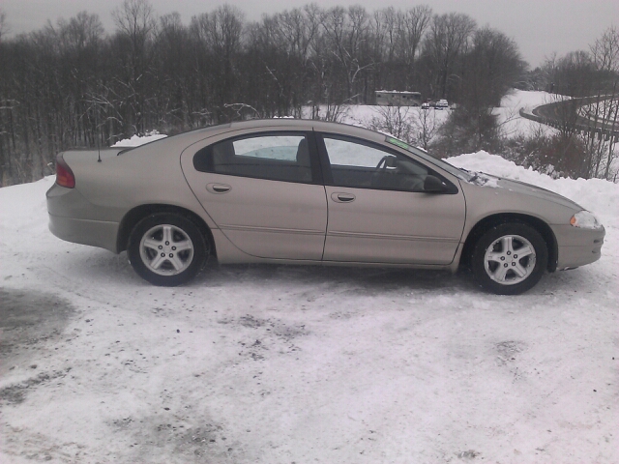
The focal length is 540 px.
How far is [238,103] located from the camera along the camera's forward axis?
5666 cm

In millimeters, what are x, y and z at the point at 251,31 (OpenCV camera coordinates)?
(-7533, -26270, 70062)

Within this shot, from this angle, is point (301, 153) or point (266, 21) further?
point (266, 21)

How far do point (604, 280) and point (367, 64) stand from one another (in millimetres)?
74367

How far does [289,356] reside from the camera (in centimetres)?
368

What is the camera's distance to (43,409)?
297 centimetres

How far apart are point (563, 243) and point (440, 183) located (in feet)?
4.23

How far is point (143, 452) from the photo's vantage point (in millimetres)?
2670

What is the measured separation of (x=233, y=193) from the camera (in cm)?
476

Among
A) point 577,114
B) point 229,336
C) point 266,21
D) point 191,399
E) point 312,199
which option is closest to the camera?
point 191,399

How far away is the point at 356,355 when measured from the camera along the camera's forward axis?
372 cm

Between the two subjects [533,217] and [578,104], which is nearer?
[533,217]

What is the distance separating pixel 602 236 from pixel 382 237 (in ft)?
7.04

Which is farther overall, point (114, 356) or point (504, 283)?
point (504, 283)

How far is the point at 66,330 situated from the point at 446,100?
54702mm

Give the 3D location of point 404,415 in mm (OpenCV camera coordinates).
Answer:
(541, 1041, 3041)

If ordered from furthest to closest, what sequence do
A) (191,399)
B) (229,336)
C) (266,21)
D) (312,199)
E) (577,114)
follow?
(266,21) → (577,114) → (312,199) → (229,336) → (191,399)

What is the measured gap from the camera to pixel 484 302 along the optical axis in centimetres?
472

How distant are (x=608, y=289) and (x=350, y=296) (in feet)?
8.41

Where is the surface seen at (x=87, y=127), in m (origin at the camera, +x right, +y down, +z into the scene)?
(-23.53, -11.13, 56.75)

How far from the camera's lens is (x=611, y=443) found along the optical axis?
2.85 meters

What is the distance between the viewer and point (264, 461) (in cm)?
265

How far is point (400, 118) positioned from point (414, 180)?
25.8 m
